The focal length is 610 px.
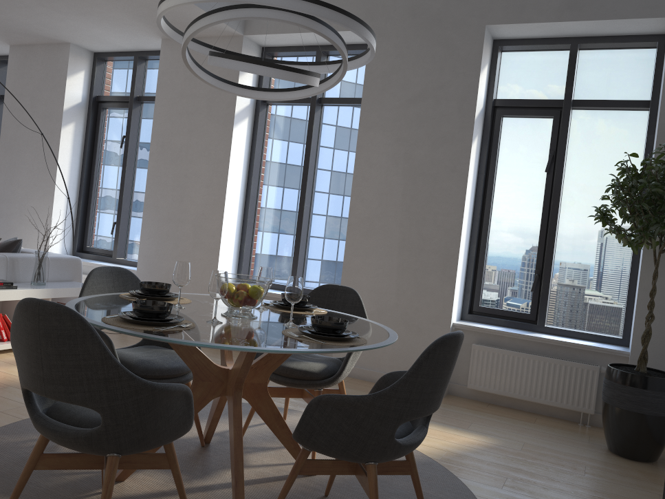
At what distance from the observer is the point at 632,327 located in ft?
14.9

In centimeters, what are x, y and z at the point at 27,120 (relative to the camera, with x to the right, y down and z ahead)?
(-353, -150, 702)

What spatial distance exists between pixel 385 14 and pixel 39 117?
4211 mm

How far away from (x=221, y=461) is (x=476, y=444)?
1650mm

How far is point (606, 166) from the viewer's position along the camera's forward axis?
490 centimetres

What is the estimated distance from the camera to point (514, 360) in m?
4.75

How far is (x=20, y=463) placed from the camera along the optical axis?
277 cm

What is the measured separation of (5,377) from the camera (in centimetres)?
409

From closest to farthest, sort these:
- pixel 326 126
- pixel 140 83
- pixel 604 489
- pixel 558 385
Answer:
pixel 604 489 → pixel 558 385 → pixel 326 126 → pixel 140 83

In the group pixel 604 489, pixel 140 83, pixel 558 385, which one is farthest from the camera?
pixel 140 83

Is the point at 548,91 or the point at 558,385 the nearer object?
the point at 558,385

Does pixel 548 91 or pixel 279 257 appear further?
pixel 279 257

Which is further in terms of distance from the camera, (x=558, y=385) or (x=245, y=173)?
(x=245, y=173)

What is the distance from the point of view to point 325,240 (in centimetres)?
592

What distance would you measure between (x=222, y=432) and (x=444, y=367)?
173 centimetres

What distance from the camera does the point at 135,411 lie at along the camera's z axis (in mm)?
1979

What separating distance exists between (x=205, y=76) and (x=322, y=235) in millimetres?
3075

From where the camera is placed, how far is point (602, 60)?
4.93m

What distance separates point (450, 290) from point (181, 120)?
125 inches

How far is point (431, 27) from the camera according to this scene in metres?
5.05

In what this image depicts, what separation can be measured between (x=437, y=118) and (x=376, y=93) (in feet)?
1.94

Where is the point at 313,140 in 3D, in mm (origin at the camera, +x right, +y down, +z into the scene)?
(-187, -1052, 5892)

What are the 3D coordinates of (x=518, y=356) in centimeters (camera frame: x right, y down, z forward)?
(144, 83, 474)
